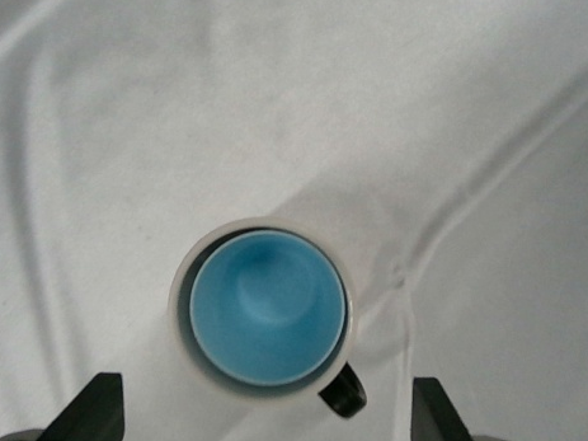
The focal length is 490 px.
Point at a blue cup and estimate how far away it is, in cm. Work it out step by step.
Pixel: (267, 308)
Endpoints: (218, 249), (315, 367)
Span in the image = sqrt((315 - 218)**2 + (367 - 249)**2) = 153 px
Real span ~ 7.5 cm
Distance = focal length * real span / span in the image = 490 * 7.5 / 153 = 24.0 cm
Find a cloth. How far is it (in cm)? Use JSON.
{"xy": [461, 56], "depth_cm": 32.5}
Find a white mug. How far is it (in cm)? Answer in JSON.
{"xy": [182, 300], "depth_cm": 24.5}
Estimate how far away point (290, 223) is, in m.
0.328
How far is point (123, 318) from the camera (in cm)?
33.1
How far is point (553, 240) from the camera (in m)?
0.323
